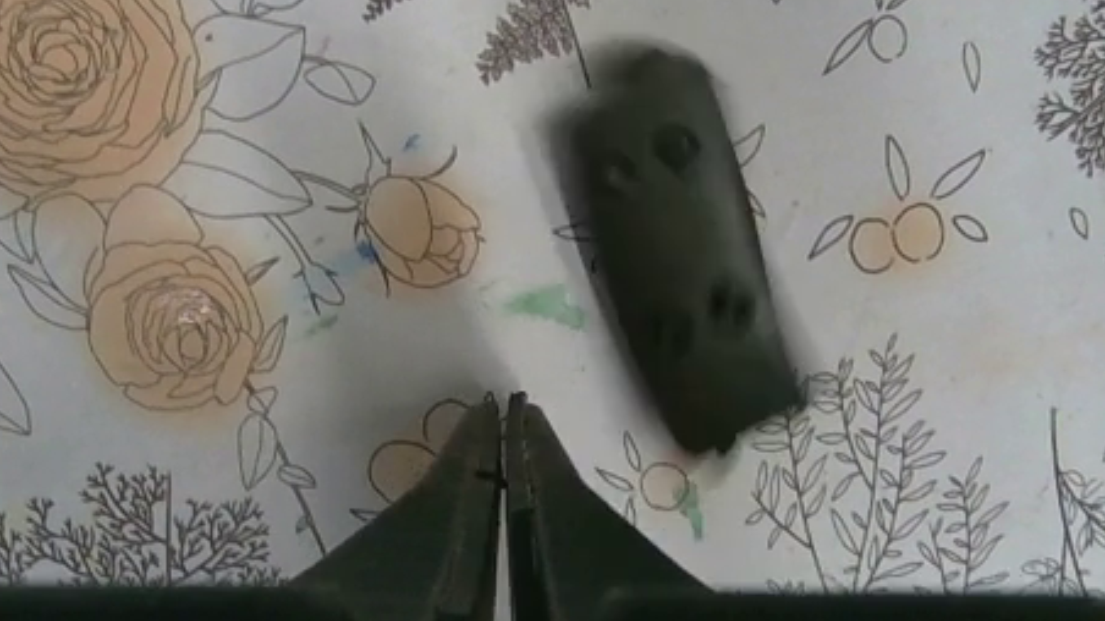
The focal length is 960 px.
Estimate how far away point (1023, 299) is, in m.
0.16
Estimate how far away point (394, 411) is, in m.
0.15
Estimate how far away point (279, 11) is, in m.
0.14
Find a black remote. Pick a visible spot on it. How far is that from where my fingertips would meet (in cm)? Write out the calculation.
Where the fingertips would meet: at (502, 427), depth: about 14.9 cm
Black remote: at (671, 218), depth: about 14.5 cm
Ahead = object depth - fingertip depth = 14.5 - 14.9 = -0.4 cm
Right of the fingertips: about 2.5 cm
Down from the fingertips: about -3.2 cm
Distance = sqrt(ahead^2 + right^2 + down^2) = sqrt((-0.4)^2 + 2.5^2 + (-3.2)^2) = 4.1 cm
